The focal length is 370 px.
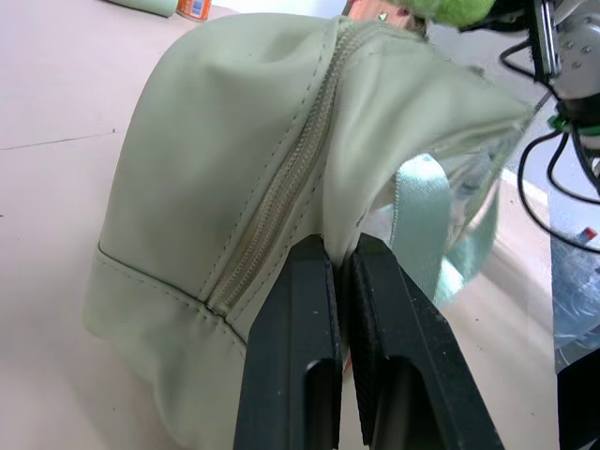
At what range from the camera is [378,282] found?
2.74 inches

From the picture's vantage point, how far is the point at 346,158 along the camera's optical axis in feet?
0.298

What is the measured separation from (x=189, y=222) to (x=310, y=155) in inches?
1.75

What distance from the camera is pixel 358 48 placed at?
102 millimetres

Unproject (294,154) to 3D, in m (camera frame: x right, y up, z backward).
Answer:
(-0.002, 0.020, -0.103)

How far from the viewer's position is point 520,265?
0.406 meters

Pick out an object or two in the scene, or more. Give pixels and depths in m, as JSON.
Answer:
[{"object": "zipper", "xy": [282, 197], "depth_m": 0.105}]

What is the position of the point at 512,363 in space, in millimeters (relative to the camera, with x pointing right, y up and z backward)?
(157, -101, -271)

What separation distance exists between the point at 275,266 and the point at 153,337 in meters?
0.055

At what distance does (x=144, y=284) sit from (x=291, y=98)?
0.078m

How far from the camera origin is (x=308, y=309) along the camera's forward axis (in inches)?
2.58

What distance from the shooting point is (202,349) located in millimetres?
118

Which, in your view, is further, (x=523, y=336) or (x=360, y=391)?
(x=523, y=336)

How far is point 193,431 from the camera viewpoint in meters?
0.124

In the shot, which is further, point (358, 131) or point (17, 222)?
point (17, 222)

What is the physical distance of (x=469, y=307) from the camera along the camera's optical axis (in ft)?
1.005

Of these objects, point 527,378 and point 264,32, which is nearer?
point 264,32

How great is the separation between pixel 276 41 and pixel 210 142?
0.036 meters
